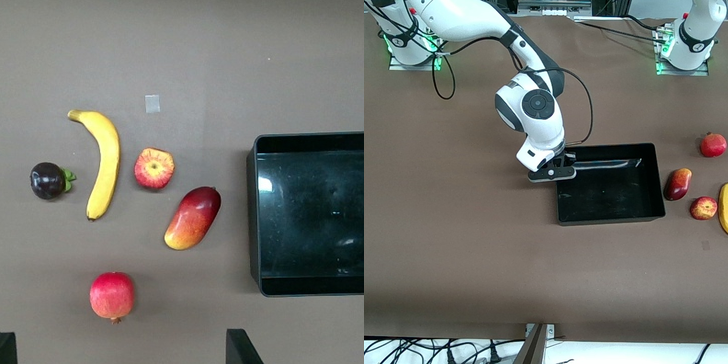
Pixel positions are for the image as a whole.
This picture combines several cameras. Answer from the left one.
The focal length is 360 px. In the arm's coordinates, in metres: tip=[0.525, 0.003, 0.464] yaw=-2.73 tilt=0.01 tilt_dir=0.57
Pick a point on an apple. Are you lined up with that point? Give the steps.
Apple: pixel (154, 167)
Spot straight below the gripper: (143, 215)
Offset right in the picture ~ 0.020 m
Offset up in the picture ~ 0.084 m
Picture right, in the arm's axes = (cos(yaw), sin(yaw)) = (cos(-2.73), sin(-2.73)) = (-0.916, -0.400)
Picture up, in the arm's axes = (-sin(yaw), cos(yaw)) = (0.400, -0.916)
Move = offset right * picture right + offset up * picture up = 0.020 * (-0.916, -0.400) + 0.084 * (0.400, -0.916) = (0.015, -0.085) m
Target = tip + move = (0.525, 0.003) + (0.015, -0.085) = (0.540, -0.082) m
Length of the move = sqrt(0.015**2 + (-0.085)**2) = 0.086 m
Lined up (within 0.02 m)? 0.086 >= 0.02, so no
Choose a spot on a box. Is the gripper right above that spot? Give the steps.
Box: pixel (255, 219)
Spot straight below the gripper: (143, 215)
Offset right in the picture ~ 0.179 m
Offset up in the picture ~ 0.000 m
Picture right, in the arm's axes = (cos(yaw), sin(yaw)) = (cos(-2.73), sin(-2.73)) = (-0.916, -0.400)
Picture up, in the arm's axes = (-sin(yaw), cos(yaw)) = (0.400, -0.916)
Move = offset right * picture right + offset up * picture up = 0.179 * (-0.916, -0.400) + 0.000 * (0.400, -0.916) = (-0.164, -0.072) m
Target = tip + move = (0.525, 0.003) + (-0.164, -0.072) = (0.361, -0.069) m
Length of the move = sqrt((-0.164)**2 + (-0.072)**2) = 0.179 m
Lined up (within 0.02 m)? 0.179 >= 0.02, so no
